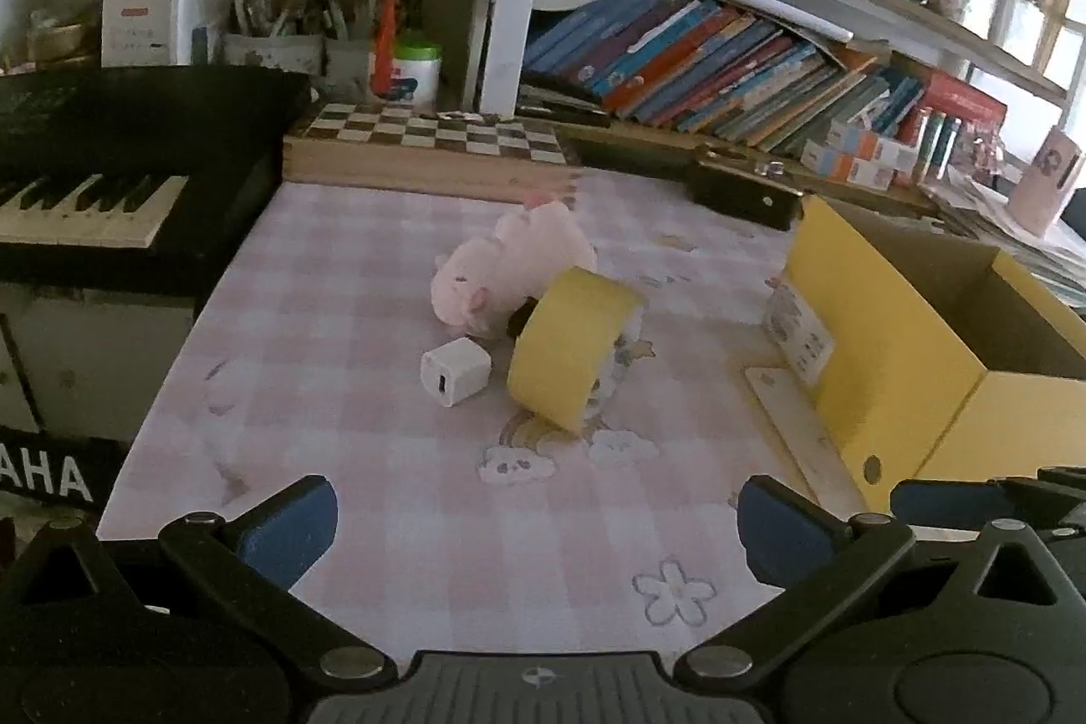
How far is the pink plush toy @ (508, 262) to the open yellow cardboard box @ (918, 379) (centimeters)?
24.6 cm.

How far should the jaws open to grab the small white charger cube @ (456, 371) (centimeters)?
4.2 cm.

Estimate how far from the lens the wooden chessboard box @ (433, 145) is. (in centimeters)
55.5 cm.

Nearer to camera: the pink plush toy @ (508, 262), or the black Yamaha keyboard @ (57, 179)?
The pink plush toy.

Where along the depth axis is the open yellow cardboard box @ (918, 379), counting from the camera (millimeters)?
297 mm.

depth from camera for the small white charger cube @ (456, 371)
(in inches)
13.0 in.

